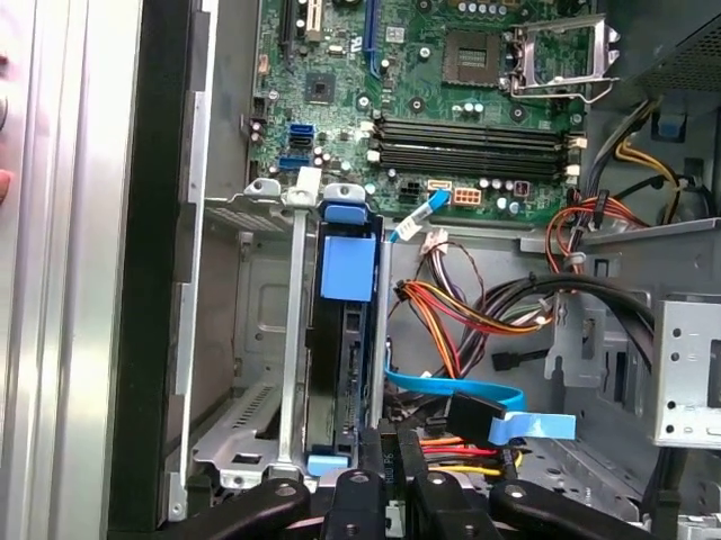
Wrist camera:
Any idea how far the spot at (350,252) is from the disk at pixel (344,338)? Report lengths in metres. 0.04 metres
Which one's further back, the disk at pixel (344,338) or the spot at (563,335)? the spot at (563,335)
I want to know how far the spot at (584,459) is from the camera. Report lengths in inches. 10 inches
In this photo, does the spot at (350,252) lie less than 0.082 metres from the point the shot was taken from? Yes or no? no
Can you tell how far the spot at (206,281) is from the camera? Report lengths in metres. 0.26 metres
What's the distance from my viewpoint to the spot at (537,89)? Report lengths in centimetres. 32 centimetres
